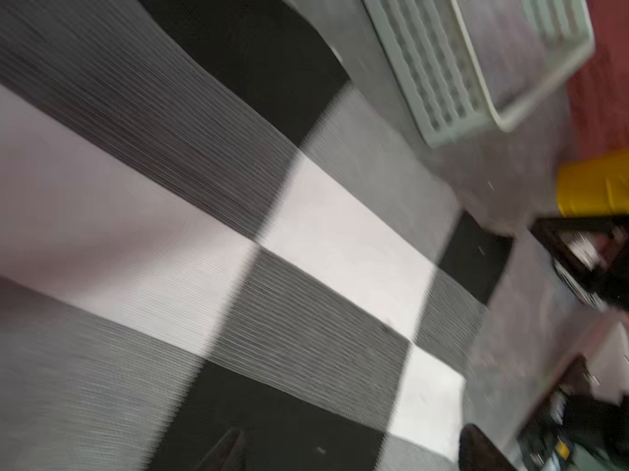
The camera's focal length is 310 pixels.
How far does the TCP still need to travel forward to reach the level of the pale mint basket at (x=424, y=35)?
24.6 cm

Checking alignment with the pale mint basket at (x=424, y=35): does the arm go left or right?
right

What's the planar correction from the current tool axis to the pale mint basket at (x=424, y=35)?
5.9 cm right, 13.6 cm up

